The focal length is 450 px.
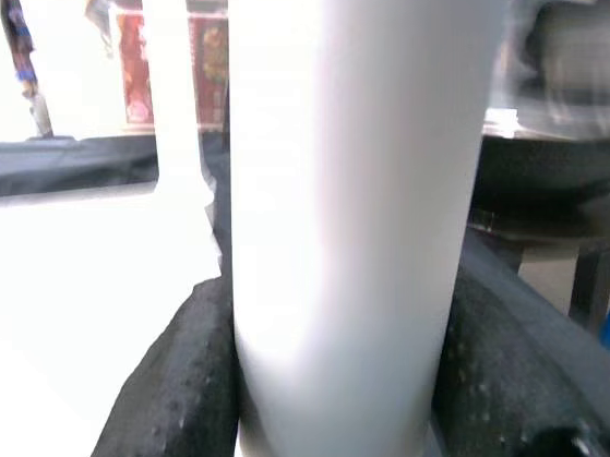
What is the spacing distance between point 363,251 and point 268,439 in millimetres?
38

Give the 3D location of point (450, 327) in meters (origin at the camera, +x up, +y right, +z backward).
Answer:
(-0.017, 0.024, -0.074)

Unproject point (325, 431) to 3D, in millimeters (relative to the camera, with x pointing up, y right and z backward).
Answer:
(-32, 3, -70)

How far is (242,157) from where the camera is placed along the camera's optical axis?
0.066m

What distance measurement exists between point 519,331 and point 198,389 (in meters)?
0.048

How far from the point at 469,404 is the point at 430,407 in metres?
0.013

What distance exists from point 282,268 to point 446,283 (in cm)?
2.5

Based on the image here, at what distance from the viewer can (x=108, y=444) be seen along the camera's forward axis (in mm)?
56

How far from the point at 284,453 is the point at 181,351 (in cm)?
2.6

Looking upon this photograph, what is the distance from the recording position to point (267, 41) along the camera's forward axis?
0.058 meters

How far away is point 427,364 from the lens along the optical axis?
0.232 feet

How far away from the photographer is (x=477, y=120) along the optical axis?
0.061 m

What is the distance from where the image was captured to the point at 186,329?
0.224 feet

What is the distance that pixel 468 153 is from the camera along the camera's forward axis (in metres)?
0.062

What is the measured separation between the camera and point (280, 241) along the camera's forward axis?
6.2 centimetres

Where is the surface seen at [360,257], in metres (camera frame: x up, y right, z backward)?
(-0.004, 0.008, -0.060)

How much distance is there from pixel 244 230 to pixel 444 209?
0.029 metres

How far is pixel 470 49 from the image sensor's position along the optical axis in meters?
0.057
